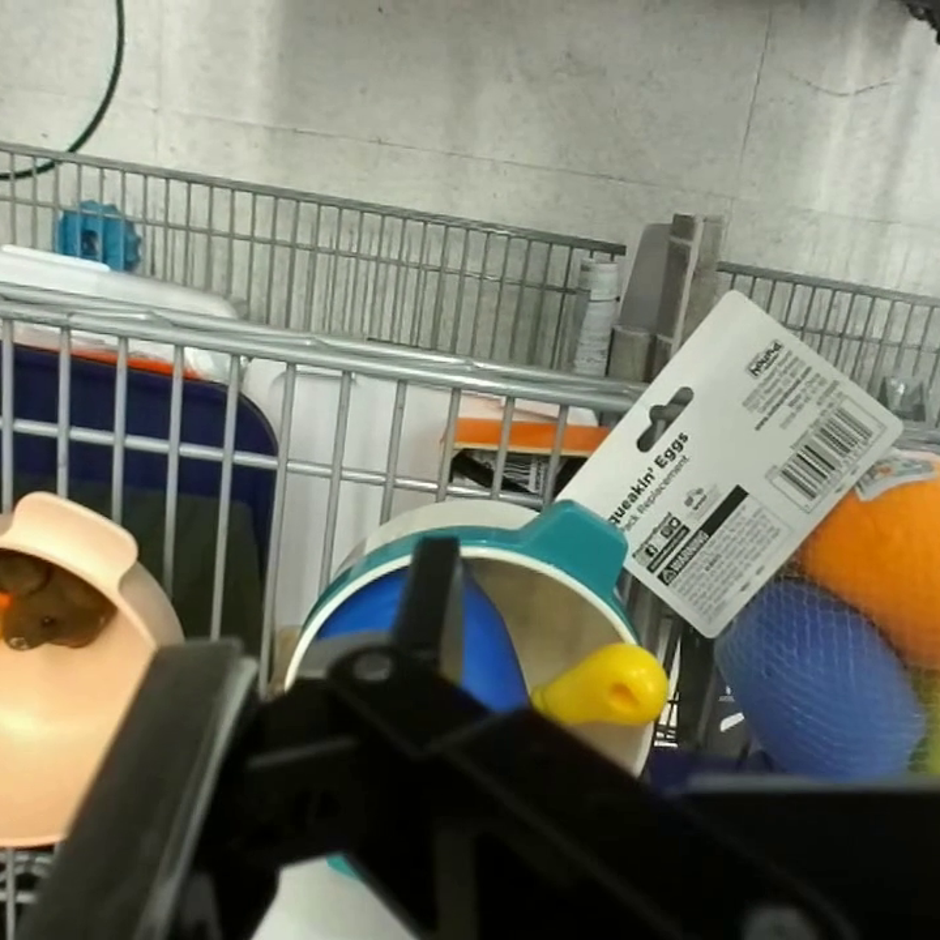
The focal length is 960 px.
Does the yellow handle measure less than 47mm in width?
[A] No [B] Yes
[B] Yes
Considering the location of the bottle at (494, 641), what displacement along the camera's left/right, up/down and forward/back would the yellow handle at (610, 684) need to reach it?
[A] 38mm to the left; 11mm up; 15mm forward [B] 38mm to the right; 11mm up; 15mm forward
[A] 38mm to the left; 11mm up; 15mm forward
